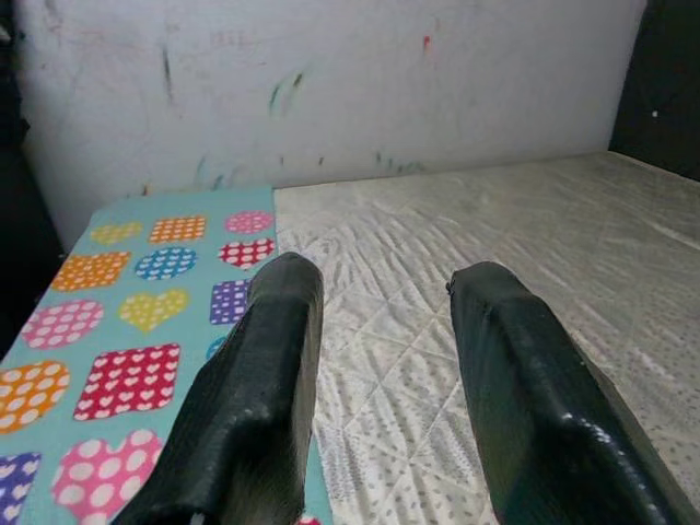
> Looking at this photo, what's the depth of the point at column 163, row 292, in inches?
It's 34.3 inches away.
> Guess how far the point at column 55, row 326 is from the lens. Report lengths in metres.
Maybe 0.789 metres.
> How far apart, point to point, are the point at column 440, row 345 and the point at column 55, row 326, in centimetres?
I'd say 68.2 centimetres.
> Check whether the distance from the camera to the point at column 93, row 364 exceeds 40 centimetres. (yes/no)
Yes.
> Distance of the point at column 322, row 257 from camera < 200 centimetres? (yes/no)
Yes.
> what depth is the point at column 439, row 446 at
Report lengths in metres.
Depth: 0.564 metres.
